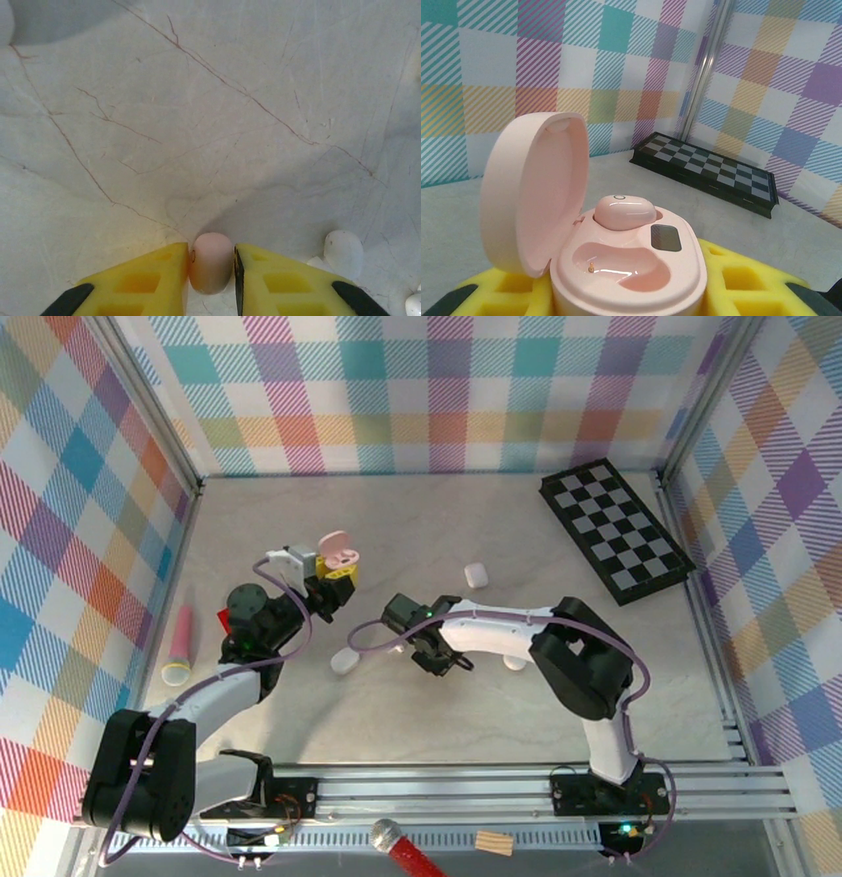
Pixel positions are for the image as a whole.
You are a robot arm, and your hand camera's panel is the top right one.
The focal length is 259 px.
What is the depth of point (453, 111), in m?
0.43
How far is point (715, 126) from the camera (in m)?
0.88
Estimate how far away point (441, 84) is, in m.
0.40
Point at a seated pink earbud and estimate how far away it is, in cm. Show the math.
Pixel: (624, 213)
Opposite edges: (594, 213), (656, 213)
Size in the image = 656 - 594 = 62 px
Actual size ≈ 2.1 cm
Distance from the camera = focal length * actual size / size in the image = 259 * 2.1 / 62 = 8.8 cm
